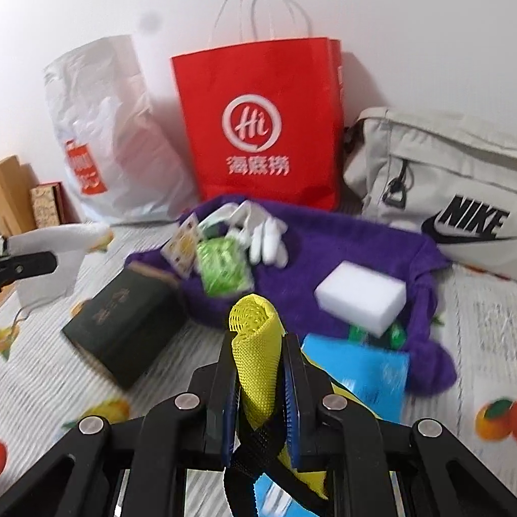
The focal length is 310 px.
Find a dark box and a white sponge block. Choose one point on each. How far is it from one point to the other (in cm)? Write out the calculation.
Dark box: pixel (128, 323), depth ≈ 27.1 cm
White sponge block: pixel (361, 295), depth ≈ 28.8 cm
Difference in the image plane ≈ 22.3 cm
Depth difference = 28.8 - 27.1 = 1.7 cm
Distance = sqrt(difference in the image plane^2 + depth difference^2) = sqrt(22.3^2 + 1.7^2) = 22.4 cm
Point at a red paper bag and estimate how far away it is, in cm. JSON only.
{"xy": [262, 120], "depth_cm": 40.1}
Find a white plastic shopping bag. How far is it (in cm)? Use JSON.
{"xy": [113, 135], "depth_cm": 39.7}
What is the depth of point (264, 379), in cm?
9.5
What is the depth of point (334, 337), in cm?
30.1
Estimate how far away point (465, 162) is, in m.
0.31
